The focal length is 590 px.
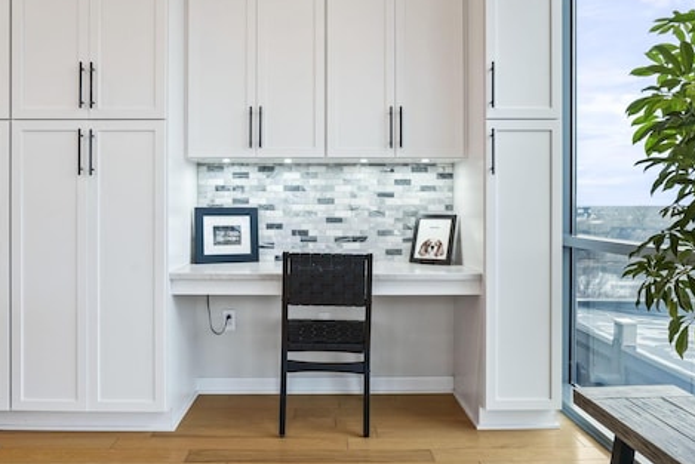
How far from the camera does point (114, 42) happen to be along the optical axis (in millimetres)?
2715

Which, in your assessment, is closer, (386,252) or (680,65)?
(680,65)

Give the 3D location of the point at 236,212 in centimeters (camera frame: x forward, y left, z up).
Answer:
(331, 63, 11)

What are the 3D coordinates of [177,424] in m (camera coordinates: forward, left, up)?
(2.94, 0.84, -0.95)

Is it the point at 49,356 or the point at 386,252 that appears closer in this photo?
the point at 49,356

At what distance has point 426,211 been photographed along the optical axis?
344 cm

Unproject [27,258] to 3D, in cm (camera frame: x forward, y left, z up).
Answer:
(273, 151, -13)

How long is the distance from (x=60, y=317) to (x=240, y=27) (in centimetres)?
170

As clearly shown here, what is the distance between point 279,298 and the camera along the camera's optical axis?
3.44 m

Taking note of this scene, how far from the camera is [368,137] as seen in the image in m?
3.10

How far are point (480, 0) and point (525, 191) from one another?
0.95 metres

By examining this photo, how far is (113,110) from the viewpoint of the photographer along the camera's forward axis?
272 cm

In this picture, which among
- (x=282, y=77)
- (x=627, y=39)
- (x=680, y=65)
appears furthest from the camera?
(x=282, y=77)

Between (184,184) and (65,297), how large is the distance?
81cm

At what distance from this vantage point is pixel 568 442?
2.81m

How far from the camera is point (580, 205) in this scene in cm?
304

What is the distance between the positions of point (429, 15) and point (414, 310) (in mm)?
1652

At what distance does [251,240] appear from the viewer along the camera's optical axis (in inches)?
131

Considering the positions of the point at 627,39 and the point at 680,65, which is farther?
the point at 627,39

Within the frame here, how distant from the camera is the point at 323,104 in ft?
10.1

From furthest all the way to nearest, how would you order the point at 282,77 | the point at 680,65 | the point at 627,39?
the point at 282,77
the point at 627,39
the point at 680,65

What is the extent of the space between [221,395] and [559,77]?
247 centimetres

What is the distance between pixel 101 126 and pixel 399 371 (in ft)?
6.92
